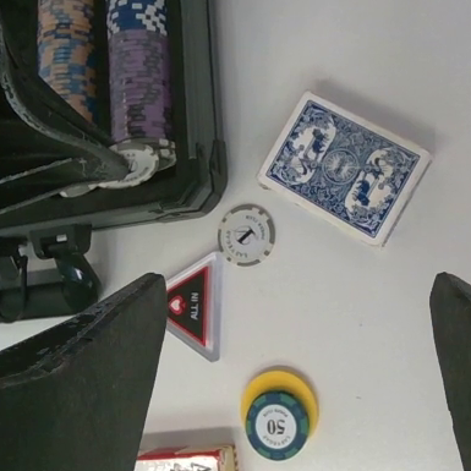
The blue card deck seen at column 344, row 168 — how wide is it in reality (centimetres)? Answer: 8.8 centimetres.
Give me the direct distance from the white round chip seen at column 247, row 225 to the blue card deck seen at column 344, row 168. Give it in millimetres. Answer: 78 millimetres.
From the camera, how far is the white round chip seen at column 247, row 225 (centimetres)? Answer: 35.1 centimetres.
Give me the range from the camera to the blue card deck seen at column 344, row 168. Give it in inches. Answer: 12.5 inches.
